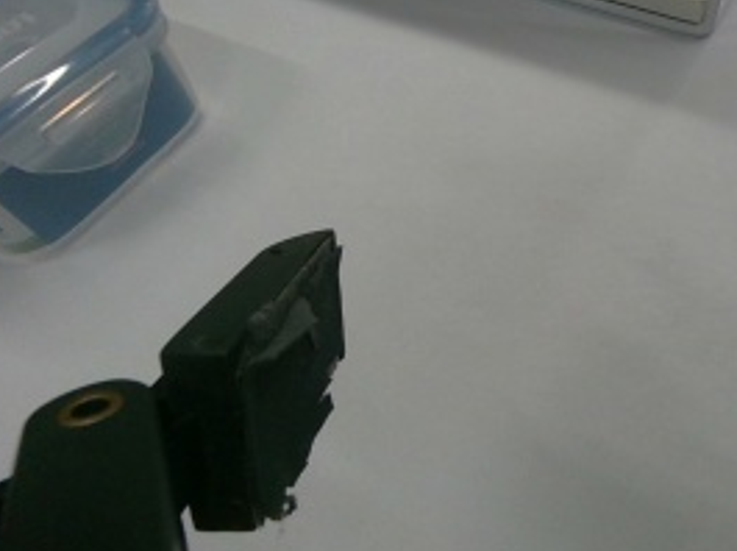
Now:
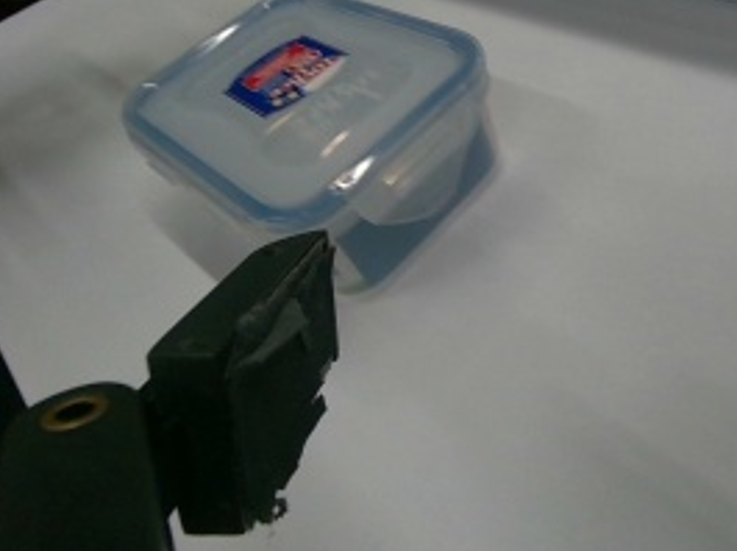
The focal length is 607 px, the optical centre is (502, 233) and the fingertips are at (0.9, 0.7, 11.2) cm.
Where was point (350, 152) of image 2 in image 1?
out of view
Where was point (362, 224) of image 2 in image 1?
[12, 172]
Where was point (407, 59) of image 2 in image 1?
[69, 2]
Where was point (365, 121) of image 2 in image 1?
[14, 65]
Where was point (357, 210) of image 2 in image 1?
[2, 157]
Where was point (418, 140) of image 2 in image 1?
[73, 85]
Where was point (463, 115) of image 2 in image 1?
[130, 61]
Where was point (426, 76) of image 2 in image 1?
[89, 20]
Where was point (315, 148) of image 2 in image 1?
out of view
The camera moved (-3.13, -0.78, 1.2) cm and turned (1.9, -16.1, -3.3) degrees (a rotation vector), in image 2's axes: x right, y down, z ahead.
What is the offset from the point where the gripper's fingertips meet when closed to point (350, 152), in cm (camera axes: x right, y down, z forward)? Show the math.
Same point in image 1: out of view, so can't triangulate
Depth by eye ≈ 17.3 cm
Right of the camera = (x − centre x) × depth / focal length = (350 − 502) × 17.3 / 607 = -4.3 cm
Down from the camera = (y − centre y) × depth / focal length = (152 − 233) × 17.3 / 607 = -2.3 cm
From the fingertips = (right, down, depth) − fingertips = (-4.3, -2.3, 17.3) − (0.9, 0.7, 11.2) = (-5.2, -3.0, 6.1) cm
Would closing now pinch that exact spot? no
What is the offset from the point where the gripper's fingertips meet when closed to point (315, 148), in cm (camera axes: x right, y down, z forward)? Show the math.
Same point in image 1: out of view, so can't triangulate
Depth by eye ≈ 17.8 cm
Right of the camera = (x − centre x) × depth / focal length = (315 − 502) × 17.8 / 607 = -5.5 cm
Down from the camera = (y − centre y) × depth / focal length = (148 − 233) × 17.8 / 607 = -2.5 cm
From the fingertips = (right, down, depth) − fingertips = (-5.5, -2.5, 17.8) − (0.9, 0.7, 11.2) = (-6.4, -3.2, 6.6) cm
Would closing now pinch that exact spot? no
